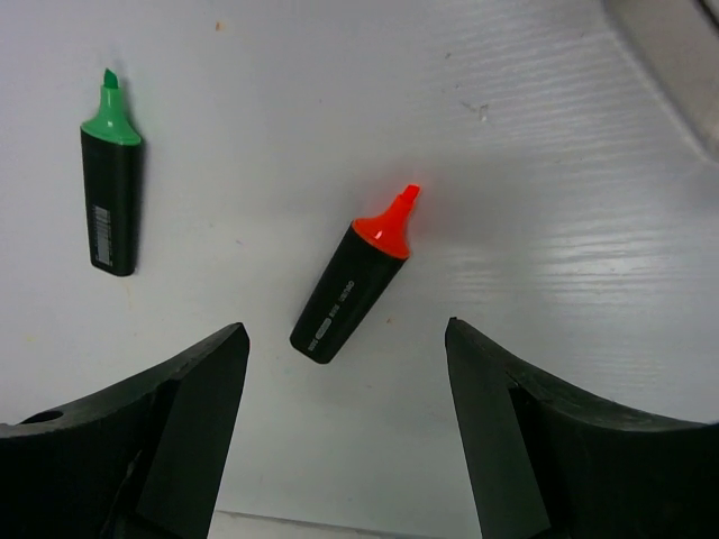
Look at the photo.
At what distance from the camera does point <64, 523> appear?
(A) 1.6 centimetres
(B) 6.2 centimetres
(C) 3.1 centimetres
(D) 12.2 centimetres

(B)

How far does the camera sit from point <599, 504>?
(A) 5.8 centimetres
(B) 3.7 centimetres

(A)

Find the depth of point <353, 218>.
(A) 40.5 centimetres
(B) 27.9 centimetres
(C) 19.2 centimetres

(C)

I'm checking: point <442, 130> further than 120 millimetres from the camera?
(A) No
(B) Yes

(B)

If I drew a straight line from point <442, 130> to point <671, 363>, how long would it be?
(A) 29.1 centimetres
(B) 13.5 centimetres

(B)

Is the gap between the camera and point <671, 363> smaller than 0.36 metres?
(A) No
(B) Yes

(B)

